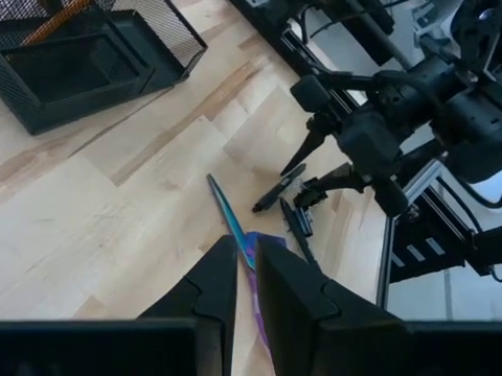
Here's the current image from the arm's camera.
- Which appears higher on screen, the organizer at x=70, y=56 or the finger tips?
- The organizer at x=70, y=56.
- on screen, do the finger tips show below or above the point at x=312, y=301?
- Above.
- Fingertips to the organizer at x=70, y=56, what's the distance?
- Roughly 11 in.
